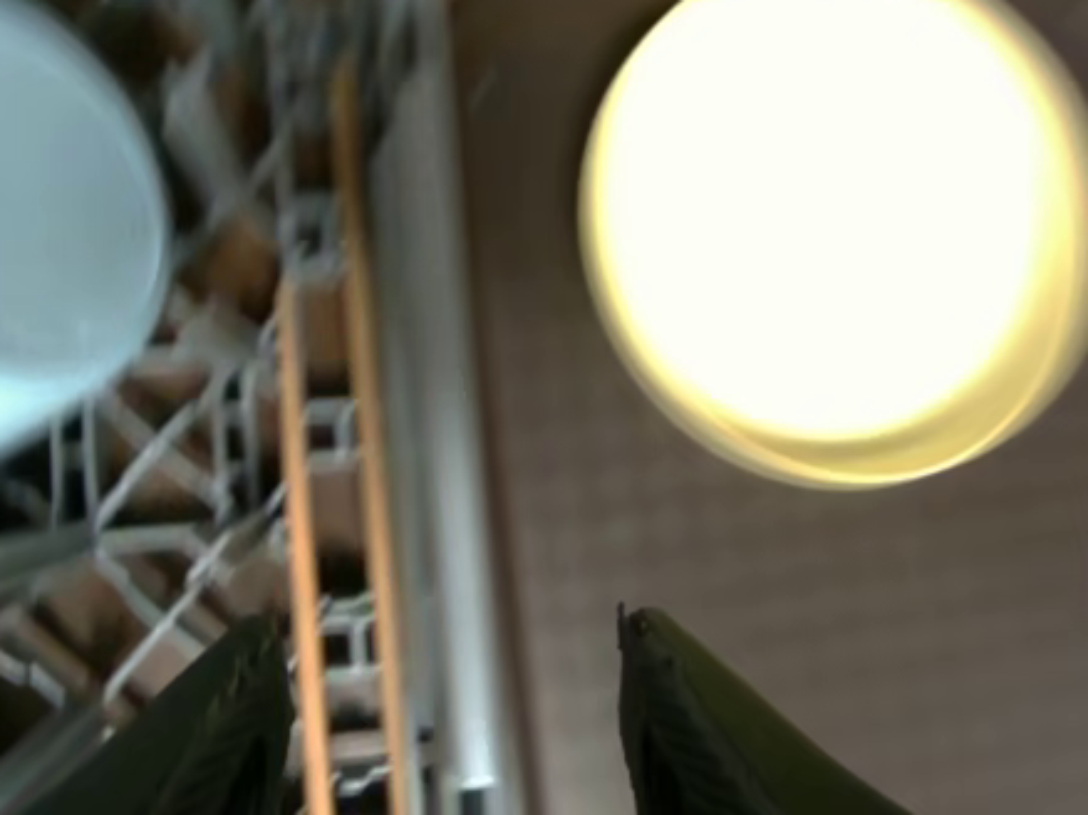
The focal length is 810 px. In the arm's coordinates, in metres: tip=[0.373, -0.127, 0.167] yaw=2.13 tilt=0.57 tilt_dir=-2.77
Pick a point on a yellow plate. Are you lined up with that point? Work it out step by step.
Yellow plate: pixel (848, 187)
Spot straight below the gripper: (373, 530)
Gap right in the image ≈ 0.172 m
Gap up in the image ≈ 0.124 m
Image right, in the arm's axes = (cos(yaw), sin(yaw)) = (cos(2.13), sin(2.13)) = (-0.531, 0.848)
Image up, in the arm's axes = (-sin(yaw), cos(yaw)) = (-0.848, -0.531)
Move = gap right · image right + gap up · image up = 0.172 · (-0.531, 0.848) + 0.124 · (-0.848, -0.531) = (-0.196, 0.080) m
New position = tip + move = (0.373, -0.127) + (-0.196, 0.080) = (0.177, -0.047) m
Distance to move = √((-0.196)² + 0.080²) = 0.212 m
Lined up (within 0.02 m)? 0.212 ≥ 0.02, so no
